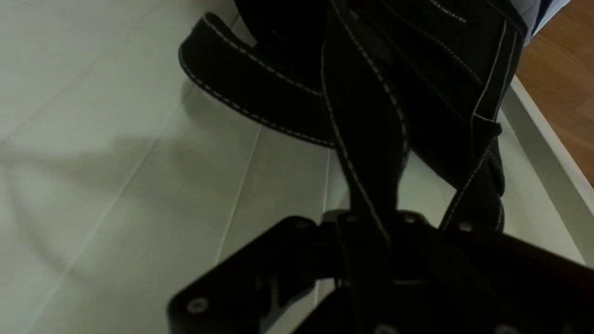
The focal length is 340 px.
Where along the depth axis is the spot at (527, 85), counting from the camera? 93.8 centimeters
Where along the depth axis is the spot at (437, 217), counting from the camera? 40.4 centimeters
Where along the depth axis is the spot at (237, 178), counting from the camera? 31.0 centimeters
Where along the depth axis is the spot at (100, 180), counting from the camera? 25.2 centimeters
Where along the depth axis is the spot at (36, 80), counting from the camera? 27.9 centimeters
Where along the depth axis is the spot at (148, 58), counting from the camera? 35.7 centimeters
